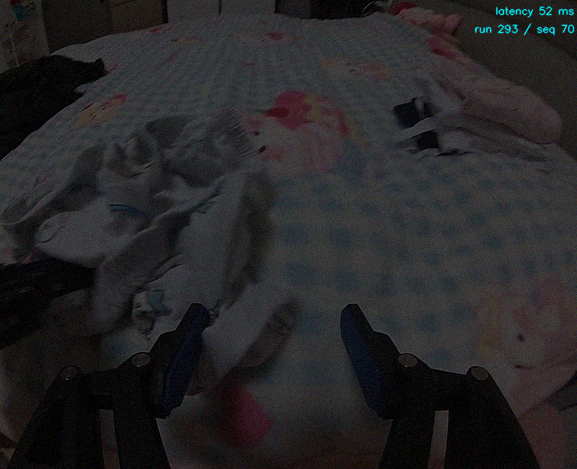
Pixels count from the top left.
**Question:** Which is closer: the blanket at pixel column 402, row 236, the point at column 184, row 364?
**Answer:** The point at column 184, row 364.

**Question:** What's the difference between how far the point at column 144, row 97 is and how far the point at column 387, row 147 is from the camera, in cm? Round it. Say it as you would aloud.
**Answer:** Five centimetres.

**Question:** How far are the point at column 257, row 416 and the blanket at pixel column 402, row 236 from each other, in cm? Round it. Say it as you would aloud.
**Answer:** Sixteen centimetres.

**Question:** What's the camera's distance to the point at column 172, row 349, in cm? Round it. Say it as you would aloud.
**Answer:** Eight centimetres.

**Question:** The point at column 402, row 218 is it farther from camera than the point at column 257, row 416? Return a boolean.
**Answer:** True

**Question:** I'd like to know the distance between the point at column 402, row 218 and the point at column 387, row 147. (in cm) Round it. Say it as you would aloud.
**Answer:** Thirteen centimetres.

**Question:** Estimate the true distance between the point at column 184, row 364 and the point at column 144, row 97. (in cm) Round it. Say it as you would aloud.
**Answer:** Forty-two centimetres.

